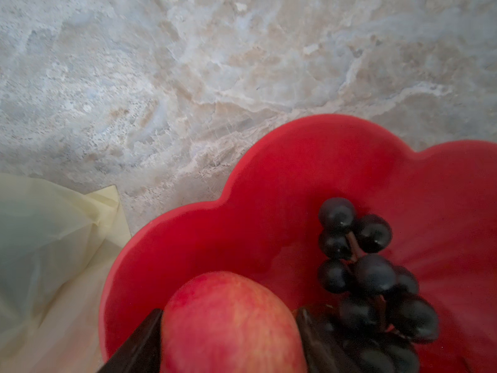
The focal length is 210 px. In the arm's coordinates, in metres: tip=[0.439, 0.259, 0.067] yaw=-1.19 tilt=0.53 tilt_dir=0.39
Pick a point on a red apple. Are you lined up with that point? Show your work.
Red apple: pixel (227, 325)
Where the gripper would land: (228, 315)
Offset right in the picture: about 0.000 m
Offset up in the picture: about 0.010 m (measured parallel to the ground, though from here the point appears below the landing spot)
Picture right, in the arm's axes = (cos(yaw), sin(yaw)) = (cos(-1.19), sin(-1.19)) = (0.372, -0.928)
Picture up, in the arm's axes = (-sin(yaw), cos(yaw)) = (0.928, 0.372)
Move = offset right * picture right + offset up * picture up = 0.000 * (0.372, -0.928) + 0.010 * (0.928, 0.372) = (0.009, 0.004) m
Goal = tip + move = (0.439, 0.259) + (0.009, 0.004) = (0.448, 0.263) m
Length of the move = sqrt(0.009^2 + 0.004^2) = 0.010 m
Lined up (within 0.02 m)? 0.010 < 0.02, so yes
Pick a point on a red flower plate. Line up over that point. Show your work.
Red flower plate: pixel (451, 195)
Where the gripper would land: (228, 315)
Offset right in the picture: about 0.108 m
Offset up in the picture: about 0.053 m
Picture right, in the arm's axes = (cos(yaw), sin(yaw)) = (cos(-1.19), sin(-1.19)) = (0.372, -0.928)
Picture up, in the arm's axes = (-sin(yaw), cos(yaw)) = (0.928, 0.372)
Move = offset right * picture right + offset up * picture up = 0.108 * (0.372, -0.928) + 0.053 * (0.928, 0.372) = (0.089, -0.081) m
Goal = tip + move = (0.439, 0.259) + (0.089, -0.081) = (0.528, 0.178) m
Length of the move = sqrt(0.089^2 + (-0.081)^2) = 0.120 m
Lined up already (within 0.02 m)? 0.120 >= 0.02, so no
